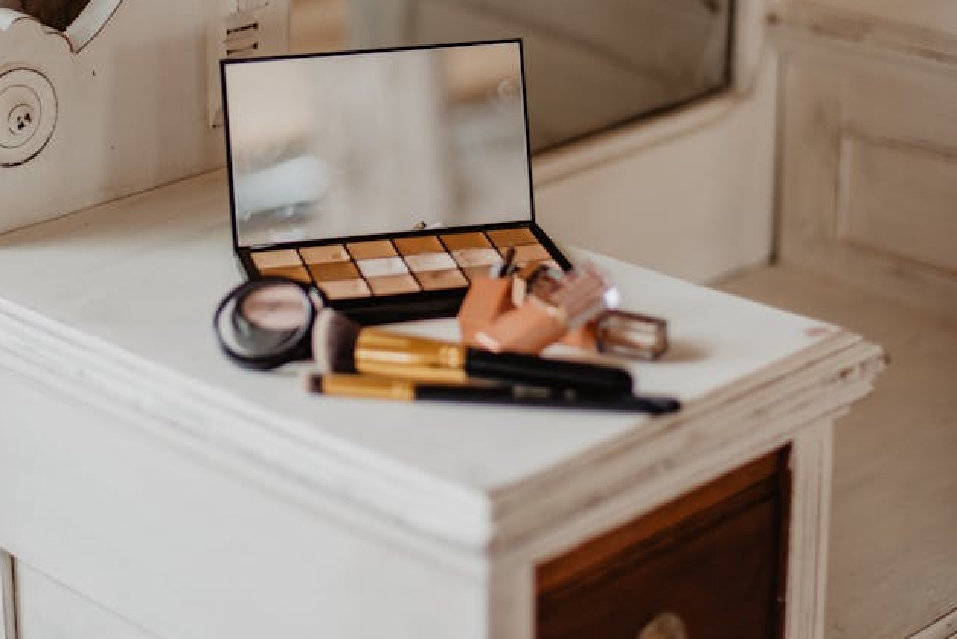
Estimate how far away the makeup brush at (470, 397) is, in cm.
126.4
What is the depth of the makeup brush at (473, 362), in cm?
128.0
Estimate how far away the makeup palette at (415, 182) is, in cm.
150.2
